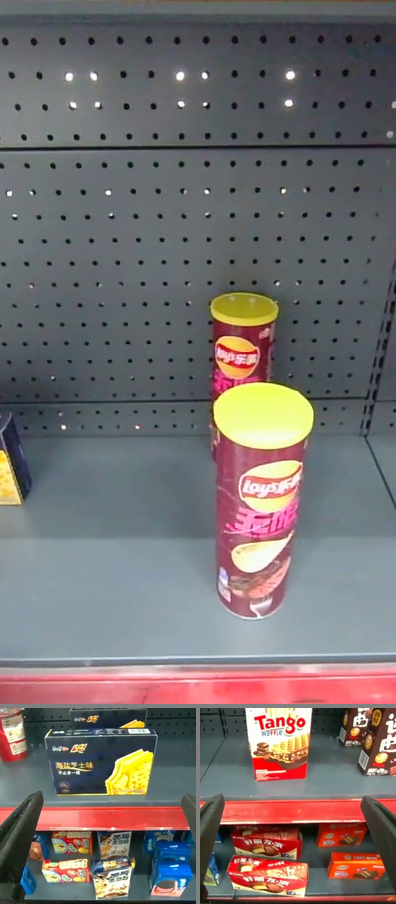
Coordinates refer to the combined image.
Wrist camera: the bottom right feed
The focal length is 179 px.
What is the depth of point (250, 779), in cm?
35.9
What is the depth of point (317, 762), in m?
0.40
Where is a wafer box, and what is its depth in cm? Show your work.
Position in the image: (278, 743)
Edges: (249, 744), (309, 744)
Size in the image = 309 - 249 = 60 px
Real size ≈ 10.5 cm
Depth = focal length × real size / size in the image = 179 × 10.5 / 60 = 31.3 cm
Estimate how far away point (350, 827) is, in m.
0.67
